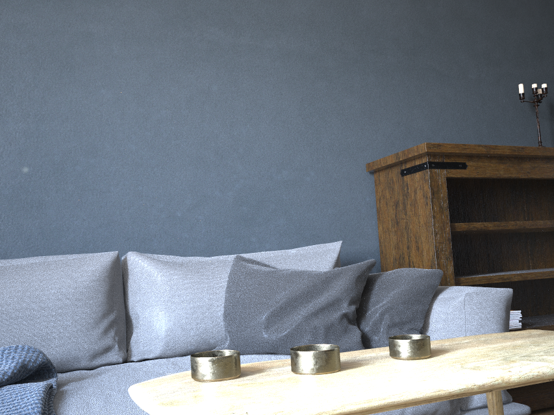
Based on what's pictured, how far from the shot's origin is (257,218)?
2.51 m

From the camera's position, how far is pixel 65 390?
1459 mm

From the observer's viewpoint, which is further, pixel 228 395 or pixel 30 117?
pixel 30 117

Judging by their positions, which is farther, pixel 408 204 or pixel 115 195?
pixel 408 204

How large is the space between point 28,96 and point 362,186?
149 cm

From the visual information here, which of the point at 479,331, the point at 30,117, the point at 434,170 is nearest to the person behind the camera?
the point at 479,331

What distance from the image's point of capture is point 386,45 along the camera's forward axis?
290 centimetres

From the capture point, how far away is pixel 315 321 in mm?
1773

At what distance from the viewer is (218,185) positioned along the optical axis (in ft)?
8.06

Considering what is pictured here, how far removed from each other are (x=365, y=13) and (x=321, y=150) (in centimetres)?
75

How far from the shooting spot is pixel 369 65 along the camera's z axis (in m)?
2.84

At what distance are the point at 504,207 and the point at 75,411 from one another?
241 cm

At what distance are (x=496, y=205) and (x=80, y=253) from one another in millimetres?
2061

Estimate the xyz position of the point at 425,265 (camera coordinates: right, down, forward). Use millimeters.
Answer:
(621, 243, 2397)

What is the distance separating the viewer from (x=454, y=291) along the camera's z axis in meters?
1.90

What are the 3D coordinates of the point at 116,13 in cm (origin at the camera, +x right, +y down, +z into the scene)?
(-65, -79, 238)

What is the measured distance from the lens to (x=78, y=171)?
224 centimetres

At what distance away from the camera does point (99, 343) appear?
1.84m

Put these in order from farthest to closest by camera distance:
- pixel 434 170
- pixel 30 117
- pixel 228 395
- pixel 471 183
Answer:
pixel 471 183, pixel 434 170, pixel 30 117, pixel 228 395

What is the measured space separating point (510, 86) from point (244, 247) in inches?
71.1

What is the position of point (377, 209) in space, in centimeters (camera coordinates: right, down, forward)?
(48, 1, 272)

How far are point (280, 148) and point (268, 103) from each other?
0.21m

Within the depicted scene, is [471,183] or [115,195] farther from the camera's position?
[471,183]
